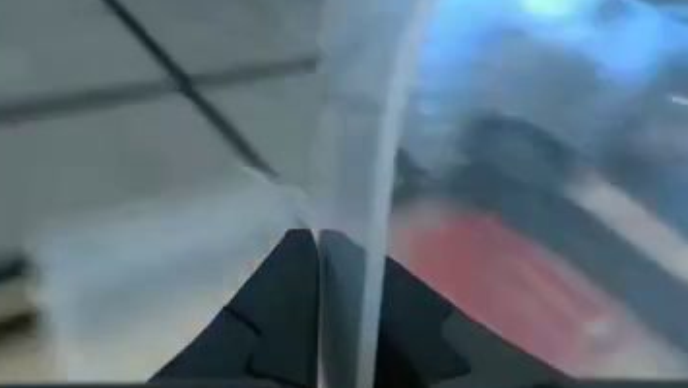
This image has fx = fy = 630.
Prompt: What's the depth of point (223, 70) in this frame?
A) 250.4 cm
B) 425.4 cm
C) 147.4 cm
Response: A

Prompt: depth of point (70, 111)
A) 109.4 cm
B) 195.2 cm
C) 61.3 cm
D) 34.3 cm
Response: B

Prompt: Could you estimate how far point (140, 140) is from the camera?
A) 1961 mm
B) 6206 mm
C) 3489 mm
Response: A

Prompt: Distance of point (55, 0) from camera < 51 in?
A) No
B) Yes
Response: A

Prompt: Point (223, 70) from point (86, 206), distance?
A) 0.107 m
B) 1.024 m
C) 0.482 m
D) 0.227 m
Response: B

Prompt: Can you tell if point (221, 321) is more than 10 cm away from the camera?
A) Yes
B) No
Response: B

